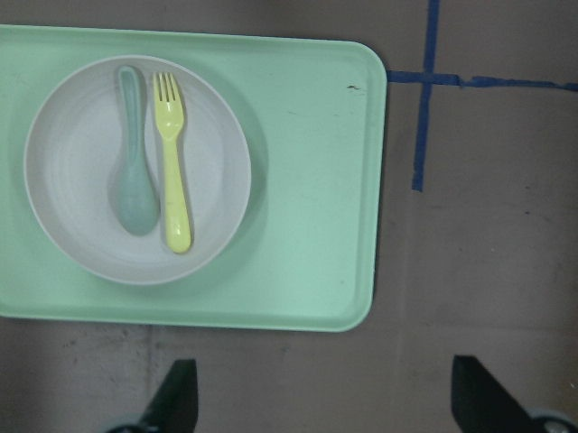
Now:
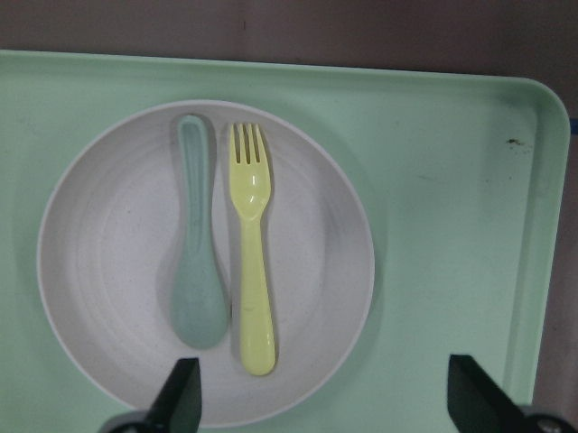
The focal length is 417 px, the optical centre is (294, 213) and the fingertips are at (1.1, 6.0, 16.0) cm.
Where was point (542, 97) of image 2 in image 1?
[367, 56]
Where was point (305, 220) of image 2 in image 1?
[209, 142]
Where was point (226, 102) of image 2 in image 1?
[150, 57]
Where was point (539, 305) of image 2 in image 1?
[374, 199]
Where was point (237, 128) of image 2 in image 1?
[158, 76]
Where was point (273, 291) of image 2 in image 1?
[189, 193]
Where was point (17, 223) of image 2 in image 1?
[11, 145]
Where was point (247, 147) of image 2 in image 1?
[166, 89]
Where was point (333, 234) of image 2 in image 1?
[228, 152]
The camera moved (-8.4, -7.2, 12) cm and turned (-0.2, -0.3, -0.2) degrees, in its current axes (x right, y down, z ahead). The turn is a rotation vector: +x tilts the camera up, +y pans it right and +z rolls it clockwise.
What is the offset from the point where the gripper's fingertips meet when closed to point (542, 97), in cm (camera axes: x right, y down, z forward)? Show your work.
Match in image 1: (367, 56)
Lens distortion: small
Corrected for the turn = (367, 56) rotated by (0.2, 0.3, 0.2) degrees = (370, 54)
Parallax in x = 370 - 542 = -172 px
Pixels from centre = 370 - 294 = 76 px
Depth = (focal length * move right - pixels from centre * move ahead) / parallax = (417 * (-8.4) - 76 * 12) / (-172) = (-3502.8 - 912) / (-172) = -4414.8 / (-172) = 25.7 cm
Right of the camera = (x - centre x) * depth / focal length = (542 - 294) * 25.7 / 417 = 15.3 cm
Down from the camera = (y - centre y) * depth / focal length = (97 - 213) * 25.7 / 417 = -7.1 cm
From the fingertips = (right, down, depth) - fingertips = (15.3, -7.1, 25.7) - (1.1, 6.0, 16.0) = (14.2, -13.1, 9.7) cm
Is that point where the fingertips would close? no
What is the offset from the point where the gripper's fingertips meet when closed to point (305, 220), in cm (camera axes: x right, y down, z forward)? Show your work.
Match in image 1: (209, 142)
Lens distortion: small
Corrected for the turn = (209, 142) rotated by (0.2, 0.3, 0.2) degrees = (211, 140)
Parallax in x = 211 - 305 = -94 px
Pixels from centre = 211 - 294 = -83 px
Depth = (focal length * move right - pixels from centre * move ahead) / parallax = (417 * (-8.4) - (-83) * 12) / (-94) = (-3502.8 - (-996)) / (-94) = -2506.8 / (-94) = 26.7 cm
Right of the camera = (x - centre x) * depth / focal length = (305 - 294) * 26.7 / 417 = 0.7 cm
Down from the camera = (y - centre y) * depth / focal length = (220 - 213) * 26.7 / 417 = 0.4 cm
From the fingertips = (right, down, depth) - fingertips = (0.7, 0.4, 26.7) - (1.1, 6.0, 16.0) = (-0.4, -5.6, 10.7) cm
Is that point where the fingertips would close? no
